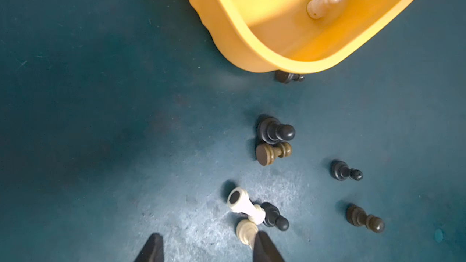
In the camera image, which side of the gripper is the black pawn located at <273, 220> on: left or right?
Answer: right
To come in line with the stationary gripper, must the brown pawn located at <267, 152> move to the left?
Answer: Yes.
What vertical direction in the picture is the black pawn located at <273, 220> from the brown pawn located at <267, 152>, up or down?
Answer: down
